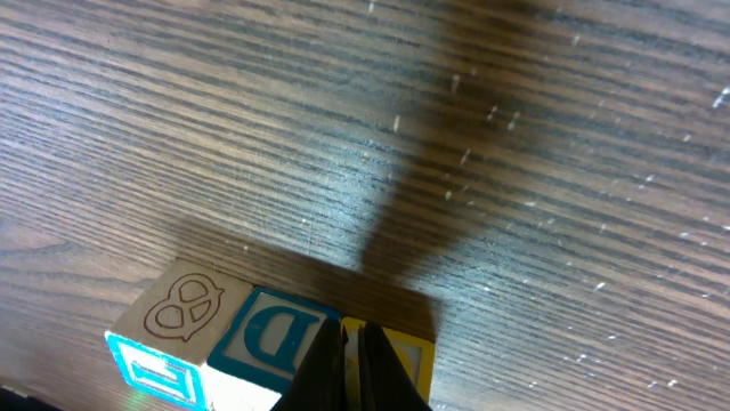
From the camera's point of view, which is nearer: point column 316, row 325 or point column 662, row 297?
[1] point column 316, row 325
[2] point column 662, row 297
2
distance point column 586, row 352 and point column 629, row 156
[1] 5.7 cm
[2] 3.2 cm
1
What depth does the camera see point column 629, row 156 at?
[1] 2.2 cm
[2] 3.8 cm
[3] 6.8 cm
3
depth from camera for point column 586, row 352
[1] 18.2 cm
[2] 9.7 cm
2
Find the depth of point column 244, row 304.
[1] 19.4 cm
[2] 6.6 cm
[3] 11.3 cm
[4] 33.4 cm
3
